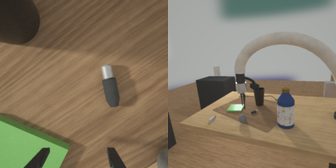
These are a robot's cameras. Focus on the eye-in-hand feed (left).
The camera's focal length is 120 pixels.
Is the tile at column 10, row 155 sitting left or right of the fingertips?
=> left
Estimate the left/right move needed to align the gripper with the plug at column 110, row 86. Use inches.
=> 1.1 to the right
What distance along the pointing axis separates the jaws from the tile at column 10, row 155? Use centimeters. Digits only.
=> 1.9
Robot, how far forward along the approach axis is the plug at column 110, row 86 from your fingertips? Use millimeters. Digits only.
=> 18
